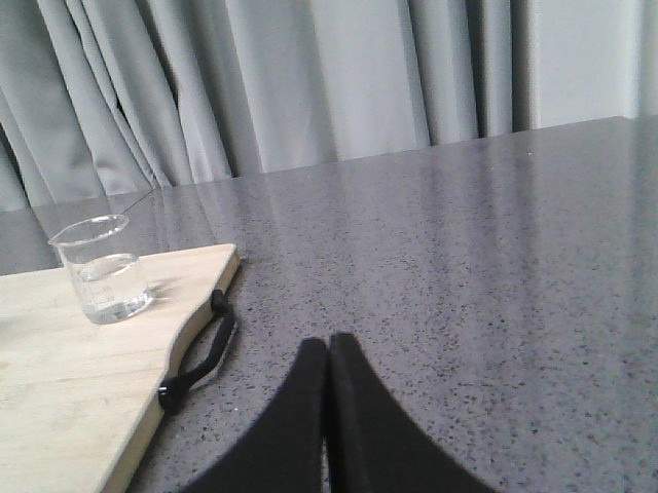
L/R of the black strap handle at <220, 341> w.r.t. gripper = left
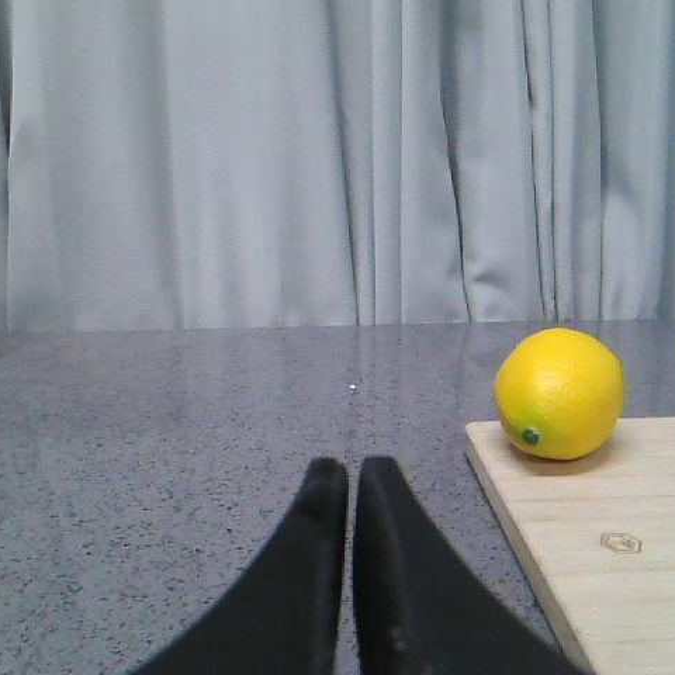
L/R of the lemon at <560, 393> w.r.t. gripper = right
